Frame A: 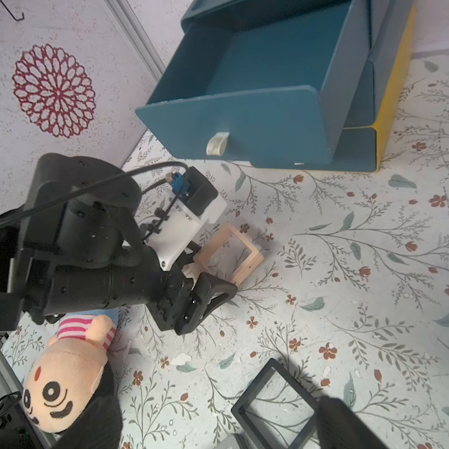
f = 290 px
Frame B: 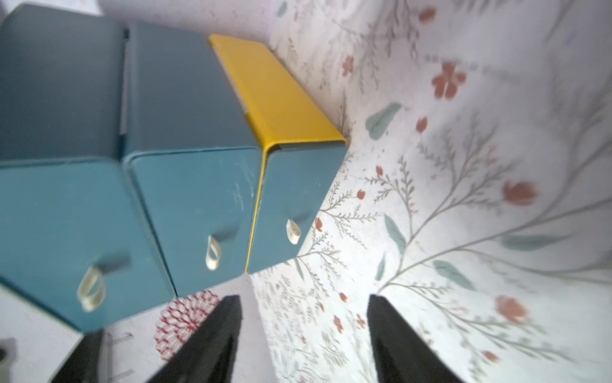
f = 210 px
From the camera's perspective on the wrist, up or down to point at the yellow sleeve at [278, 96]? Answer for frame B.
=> Up
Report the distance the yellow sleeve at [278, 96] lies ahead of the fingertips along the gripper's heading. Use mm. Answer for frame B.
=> 136 millimeters
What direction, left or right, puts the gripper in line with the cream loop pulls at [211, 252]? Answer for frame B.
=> Left
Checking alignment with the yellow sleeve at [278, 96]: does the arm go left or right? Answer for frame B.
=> Left
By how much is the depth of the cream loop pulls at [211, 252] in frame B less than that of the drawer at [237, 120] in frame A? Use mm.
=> 54 millimeters
